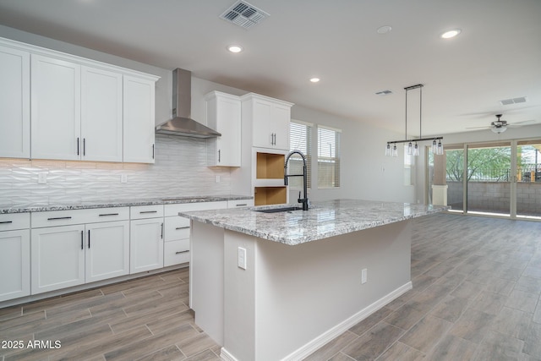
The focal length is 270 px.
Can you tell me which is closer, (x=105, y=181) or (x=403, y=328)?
(x=403, y=328)

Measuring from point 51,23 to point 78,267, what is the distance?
2448 millimetres

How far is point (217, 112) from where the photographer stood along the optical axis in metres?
3.96

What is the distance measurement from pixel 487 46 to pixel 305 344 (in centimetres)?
366

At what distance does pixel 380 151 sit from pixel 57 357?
7.89 m

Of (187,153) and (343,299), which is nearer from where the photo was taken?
(343,299)

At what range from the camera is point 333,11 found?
8.00 feet

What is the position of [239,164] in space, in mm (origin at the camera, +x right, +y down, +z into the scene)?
(-488, -254, 4254)

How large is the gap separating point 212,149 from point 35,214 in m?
2.20

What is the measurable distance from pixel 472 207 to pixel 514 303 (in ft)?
23.4

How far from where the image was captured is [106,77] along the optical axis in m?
3.05

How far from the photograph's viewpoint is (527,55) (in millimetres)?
3271

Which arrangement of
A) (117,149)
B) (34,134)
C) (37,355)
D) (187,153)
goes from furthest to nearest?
(187,153), (117,149), (34,134), (37,355)

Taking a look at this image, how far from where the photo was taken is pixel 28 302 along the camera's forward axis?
8.31 ft

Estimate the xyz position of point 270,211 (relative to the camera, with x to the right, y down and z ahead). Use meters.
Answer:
(0.00, 0.29, 2.52)

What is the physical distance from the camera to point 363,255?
7.73ft

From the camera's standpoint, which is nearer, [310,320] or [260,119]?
[310,320]

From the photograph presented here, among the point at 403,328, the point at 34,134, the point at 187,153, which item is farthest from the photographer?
the point at 187,153

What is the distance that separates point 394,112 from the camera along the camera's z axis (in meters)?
6.08

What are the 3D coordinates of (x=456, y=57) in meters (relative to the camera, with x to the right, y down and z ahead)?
(2.32, -1.52, 3.34)

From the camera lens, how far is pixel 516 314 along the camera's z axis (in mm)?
2410

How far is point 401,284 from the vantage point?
9.30 feet

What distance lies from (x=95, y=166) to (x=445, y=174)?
990 cm
